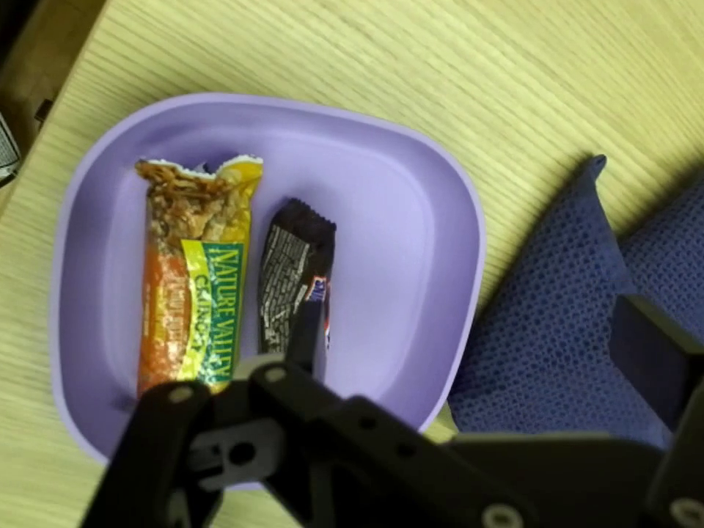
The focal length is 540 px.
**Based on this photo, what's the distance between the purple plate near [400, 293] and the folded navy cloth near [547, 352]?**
84 mm

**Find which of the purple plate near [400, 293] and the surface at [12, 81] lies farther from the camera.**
the surface at [12, 81]

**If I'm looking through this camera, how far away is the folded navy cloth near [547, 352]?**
283 mm

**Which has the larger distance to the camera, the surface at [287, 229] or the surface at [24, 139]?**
the surface at [24, 139]

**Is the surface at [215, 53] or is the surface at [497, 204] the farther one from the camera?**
the surface at [497, 204]

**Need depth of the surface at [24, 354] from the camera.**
246 mm

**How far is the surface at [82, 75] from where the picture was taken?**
213 mm

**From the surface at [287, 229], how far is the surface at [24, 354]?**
131 mm

